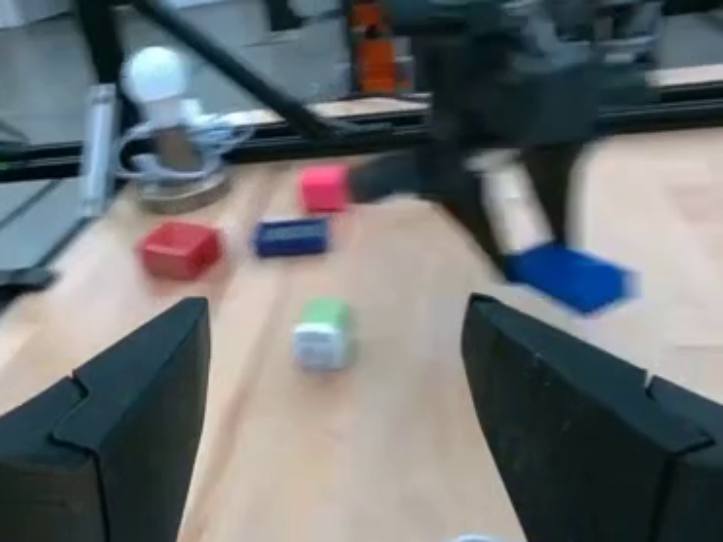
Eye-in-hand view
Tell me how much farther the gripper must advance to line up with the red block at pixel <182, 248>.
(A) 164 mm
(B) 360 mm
B
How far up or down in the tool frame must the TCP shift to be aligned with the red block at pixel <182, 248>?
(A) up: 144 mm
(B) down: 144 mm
B
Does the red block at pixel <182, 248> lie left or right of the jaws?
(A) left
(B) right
A
